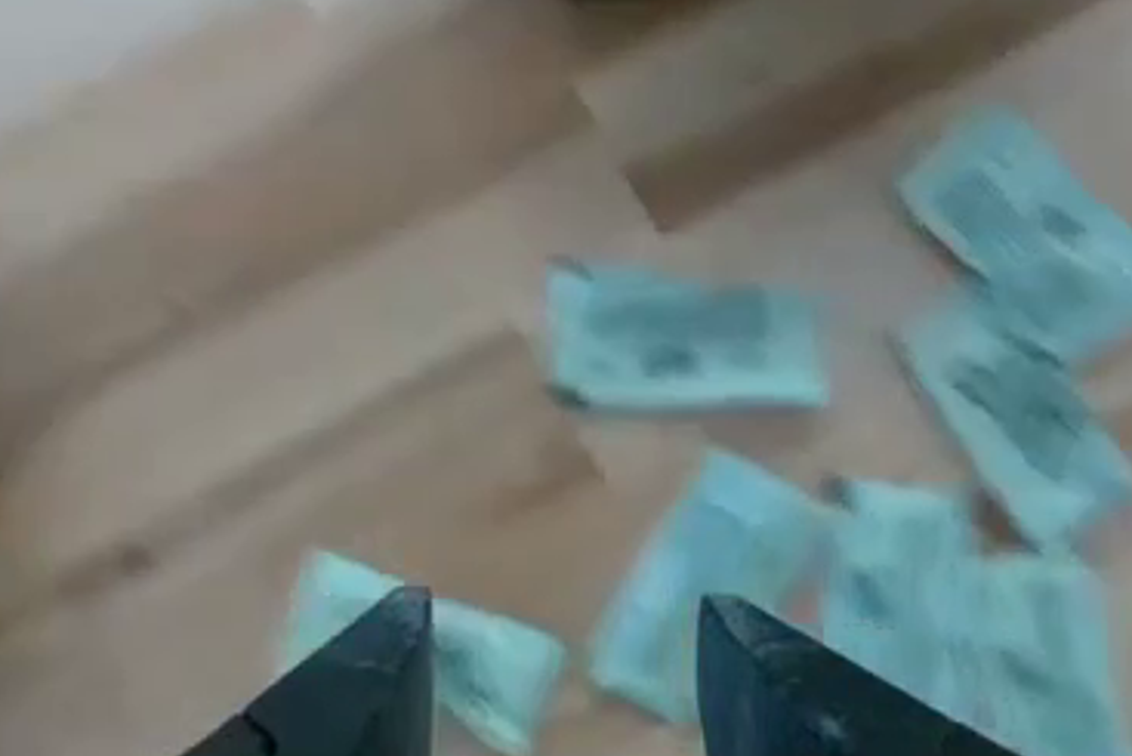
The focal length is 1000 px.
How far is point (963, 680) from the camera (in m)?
0.23
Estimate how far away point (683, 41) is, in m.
0.24
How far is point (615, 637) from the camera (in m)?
0.24
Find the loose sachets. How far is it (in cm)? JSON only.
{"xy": [683, 337], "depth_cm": 24.0}
